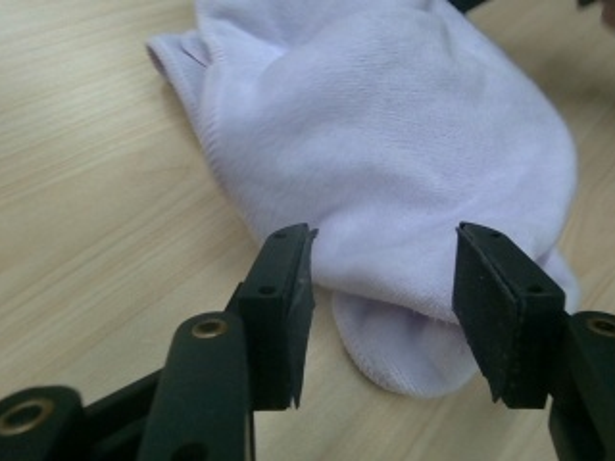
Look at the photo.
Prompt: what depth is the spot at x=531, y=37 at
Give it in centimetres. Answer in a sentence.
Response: The estimated depth of the spot at x=531, y=37 from the camera is 31.9 cm.

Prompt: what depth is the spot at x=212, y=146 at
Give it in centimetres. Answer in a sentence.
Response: The estimated depth of the spot at x=212, y=146 from the camera is 16.8 cm.

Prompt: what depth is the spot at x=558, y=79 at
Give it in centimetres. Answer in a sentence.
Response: The estimated depth of the spot at x=558, y=79 from the camera is 28.9 cm.

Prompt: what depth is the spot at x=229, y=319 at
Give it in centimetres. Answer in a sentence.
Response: The estimated depth of the spot at x=229, y=319 from the camera is 7.3 cm.

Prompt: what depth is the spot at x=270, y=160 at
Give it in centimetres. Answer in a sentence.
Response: The estimated depth of the spot at x=270, y=160 from the camera is 16.3 cm.

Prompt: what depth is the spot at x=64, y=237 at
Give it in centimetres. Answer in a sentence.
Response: The estimated depth of the spot at x=64, y=237 from the camera is 17.8 cm.

